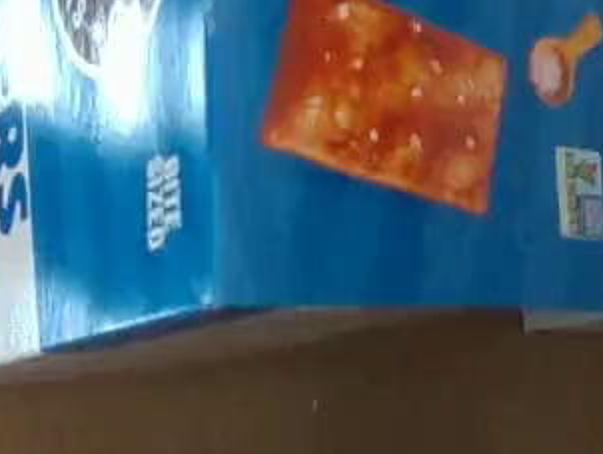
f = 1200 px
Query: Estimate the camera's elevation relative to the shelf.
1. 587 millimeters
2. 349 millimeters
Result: 2. 349 millimeters
